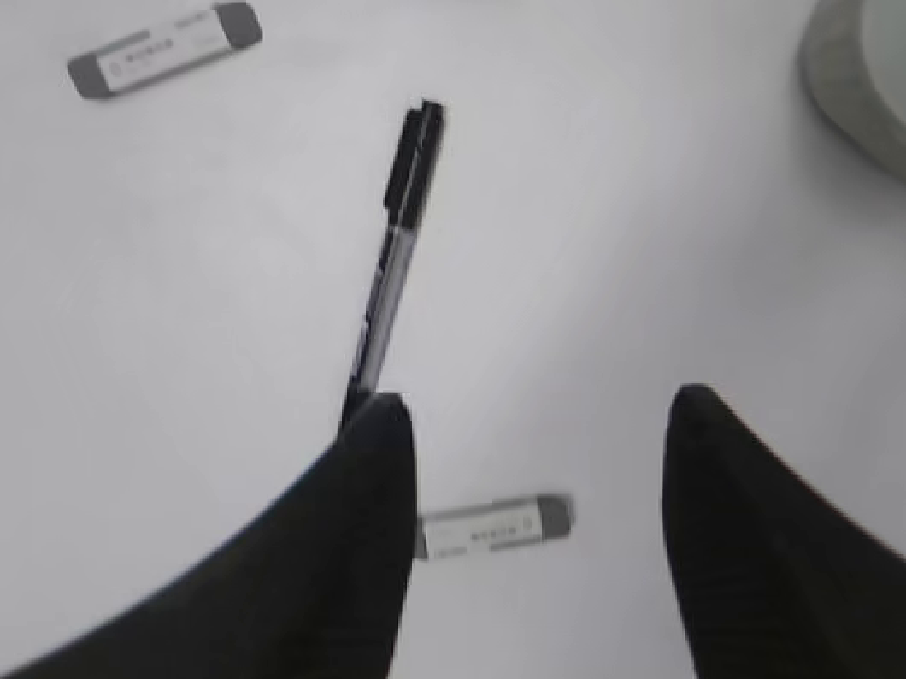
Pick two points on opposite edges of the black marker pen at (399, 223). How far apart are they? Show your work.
Physical size ≈ 11.7 cm
Edges: (355, 408), (429, 101)
Apparent size = √((429 - 355)² + (408 - 101)²) = 316 px
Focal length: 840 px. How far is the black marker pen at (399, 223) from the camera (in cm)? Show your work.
Distance = focal length · physical size / apparent size = 840 · 11.7 / 316 = 31.1 cm
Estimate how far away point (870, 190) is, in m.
0.319
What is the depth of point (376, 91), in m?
0.307
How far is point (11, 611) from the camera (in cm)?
32.8
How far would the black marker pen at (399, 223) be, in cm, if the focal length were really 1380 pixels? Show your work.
Distance = focal length · physical size / apparent size = 1380 · 11.7 / 316 = 51.1 cm
